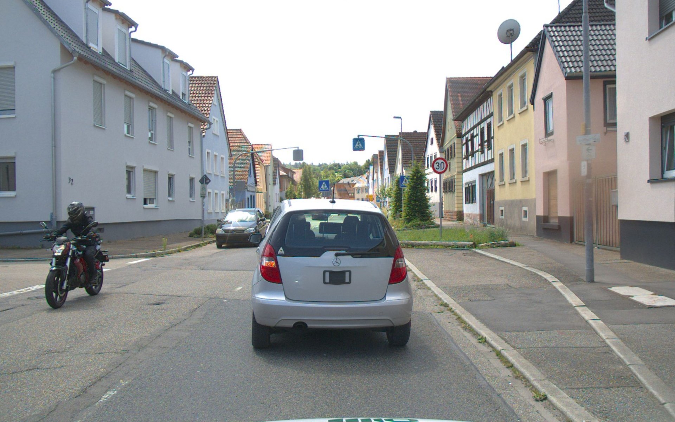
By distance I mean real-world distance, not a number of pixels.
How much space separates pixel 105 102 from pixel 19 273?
11.1 meters

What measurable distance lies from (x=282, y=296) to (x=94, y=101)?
1899 cm

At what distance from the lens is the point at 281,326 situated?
18.7 ft

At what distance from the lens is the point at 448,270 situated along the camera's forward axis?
13.4 m

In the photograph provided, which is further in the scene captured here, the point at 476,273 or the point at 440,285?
the point at 476,273

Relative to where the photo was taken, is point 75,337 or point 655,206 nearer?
point 75,337

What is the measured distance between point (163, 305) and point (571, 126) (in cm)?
1477

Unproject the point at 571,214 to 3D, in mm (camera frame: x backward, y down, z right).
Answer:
(-18328, 202, 7369)

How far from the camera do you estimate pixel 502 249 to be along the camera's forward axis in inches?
689

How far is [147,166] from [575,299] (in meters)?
22.4

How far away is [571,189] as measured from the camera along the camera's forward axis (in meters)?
18.3

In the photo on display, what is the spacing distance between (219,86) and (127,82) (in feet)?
54.6

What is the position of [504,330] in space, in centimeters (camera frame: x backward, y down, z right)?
(-693, 142, 197)

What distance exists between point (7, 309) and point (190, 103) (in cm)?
2662

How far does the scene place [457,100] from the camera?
45962 millimetres

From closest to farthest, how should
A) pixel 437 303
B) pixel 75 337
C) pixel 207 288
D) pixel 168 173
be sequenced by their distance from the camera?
pixel 75 337
pixel 437 303
pixel 207 288
pixel 168 173

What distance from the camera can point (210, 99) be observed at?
38.2 metres

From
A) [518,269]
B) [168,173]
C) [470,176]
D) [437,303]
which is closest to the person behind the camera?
[437,303]

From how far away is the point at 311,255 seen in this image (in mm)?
5805

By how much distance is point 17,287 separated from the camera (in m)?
10.9

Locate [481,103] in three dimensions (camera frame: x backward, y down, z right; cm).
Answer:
(-3300, -578, 807)

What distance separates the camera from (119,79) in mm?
23440

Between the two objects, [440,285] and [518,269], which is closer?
[440,285]
